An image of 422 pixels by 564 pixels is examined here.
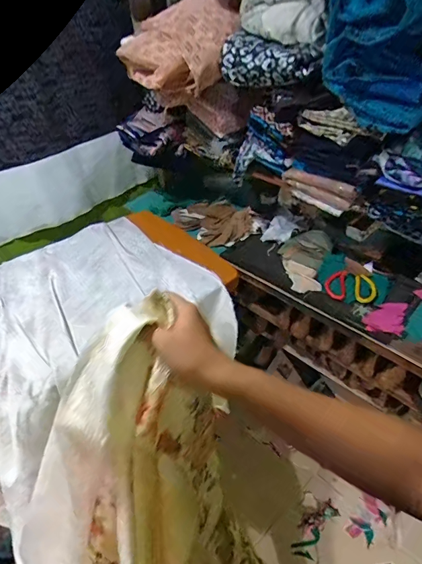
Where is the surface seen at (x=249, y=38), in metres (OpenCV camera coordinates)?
(0.092, -0.578, 0.911)

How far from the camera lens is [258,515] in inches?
47.91

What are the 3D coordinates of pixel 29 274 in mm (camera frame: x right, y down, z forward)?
(-474, -18, 998)

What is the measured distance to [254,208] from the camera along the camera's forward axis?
1.422 m

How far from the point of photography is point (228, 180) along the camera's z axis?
1.399 m

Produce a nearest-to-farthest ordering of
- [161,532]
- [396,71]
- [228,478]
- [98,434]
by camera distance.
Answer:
[98,434]
[161,532]
[396,71]
[228,478]

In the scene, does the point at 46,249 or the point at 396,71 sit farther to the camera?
the point at 46,249

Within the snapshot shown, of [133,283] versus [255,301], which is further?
[255,301]

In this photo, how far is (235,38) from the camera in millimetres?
921

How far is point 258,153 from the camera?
108.0 cm

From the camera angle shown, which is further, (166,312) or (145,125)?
(145,125)

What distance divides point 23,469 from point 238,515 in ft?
2.513

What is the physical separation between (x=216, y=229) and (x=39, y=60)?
2.477 ft

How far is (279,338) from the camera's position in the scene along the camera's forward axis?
1.475 meters

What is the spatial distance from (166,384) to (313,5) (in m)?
0.859

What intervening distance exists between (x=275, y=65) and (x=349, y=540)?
1.232 meters

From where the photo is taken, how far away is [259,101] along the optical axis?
960 mm

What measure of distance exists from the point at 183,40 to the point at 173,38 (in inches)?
1.24

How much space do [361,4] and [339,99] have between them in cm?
15.6

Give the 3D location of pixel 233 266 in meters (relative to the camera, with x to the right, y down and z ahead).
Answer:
(0.068, -0.046, 1.160)

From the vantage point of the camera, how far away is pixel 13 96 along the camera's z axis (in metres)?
1.149

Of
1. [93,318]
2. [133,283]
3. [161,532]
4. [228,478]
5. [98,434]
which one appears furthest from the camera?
[228,478]

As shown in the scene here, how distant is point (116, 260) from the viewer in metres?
1.015
